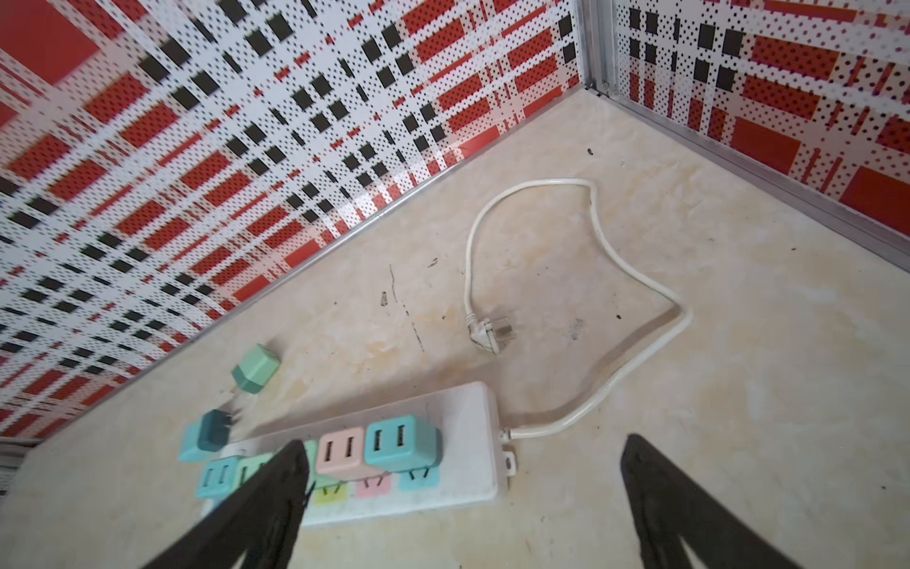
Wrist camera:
### which way to nudge the arm for the teal plug at 260,362, left or right
1: right 2: left
2

### How far forward of the tool tip is the teal plug at 260,362, along the tool axis?
1: 47 cm 2: 25 cm
2

### Is the white power strip beyond where the jaws end up after a 3 cm advance along their pointing direction?
1: Yes 2: No
1

### Aligning with the white power strip. Lateral correction? Vertical correction?
1: 1 cm right / 14 cm up 2: 1 cm right / 14 cm down
2

